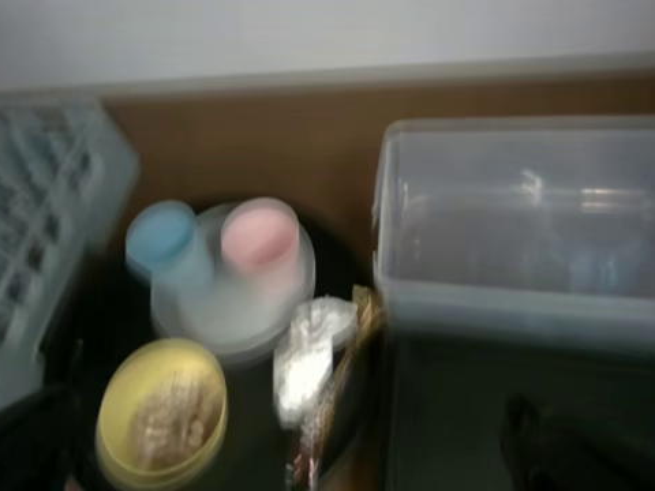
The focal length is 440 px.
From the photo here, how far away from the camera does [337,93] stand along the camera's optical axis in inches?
25.65

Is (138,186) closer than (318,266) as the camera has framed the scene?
No

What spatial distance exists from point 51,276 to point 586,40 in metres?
0.724

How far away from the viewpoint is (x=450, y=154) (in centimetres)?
48.0

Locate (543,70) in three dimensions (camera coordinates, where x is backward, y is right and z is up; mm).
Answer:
(-625, 291, 238)

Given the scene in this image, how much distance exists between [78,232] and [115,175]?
0.102 meters

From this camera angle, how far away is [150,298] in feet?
1.633

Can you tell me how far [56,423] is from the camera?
0.267 feet

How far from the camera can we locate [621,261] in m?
0.466

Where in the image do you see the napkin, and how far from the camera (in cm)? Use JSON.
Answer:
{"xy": [304, 340], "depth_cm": 40.7}

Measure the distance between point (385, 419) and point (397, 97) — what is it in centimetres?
43.0

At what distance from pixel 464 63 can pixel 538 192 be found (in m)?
0.244

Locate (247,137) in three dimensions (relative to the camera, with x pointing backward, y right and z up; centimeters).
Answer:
(-62.6, -11.5, 15.5)

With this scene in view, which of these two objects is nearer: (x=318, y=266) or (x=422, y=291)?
(x=422, y=291)

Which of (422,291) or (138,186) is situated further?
(138,186)

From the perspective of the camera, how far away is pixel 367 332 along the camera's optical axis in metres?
0.433

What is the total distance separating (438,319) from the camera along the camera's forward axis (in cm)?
42.2

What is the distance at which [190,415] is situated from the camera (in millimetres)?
405
